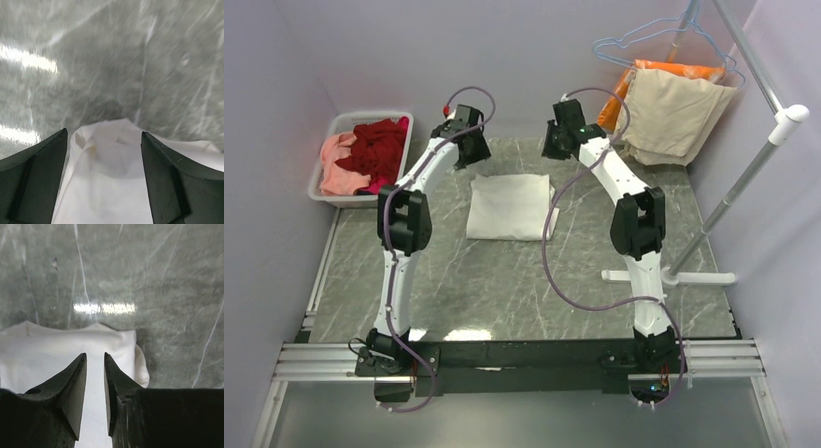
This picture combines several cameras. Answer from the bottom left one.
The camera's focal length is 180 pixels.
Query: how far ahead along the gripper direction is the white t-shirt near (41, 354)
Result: 9.4 cm.
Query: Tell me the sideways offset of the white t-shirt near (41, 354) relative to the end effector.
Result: Left 9.8 cm.
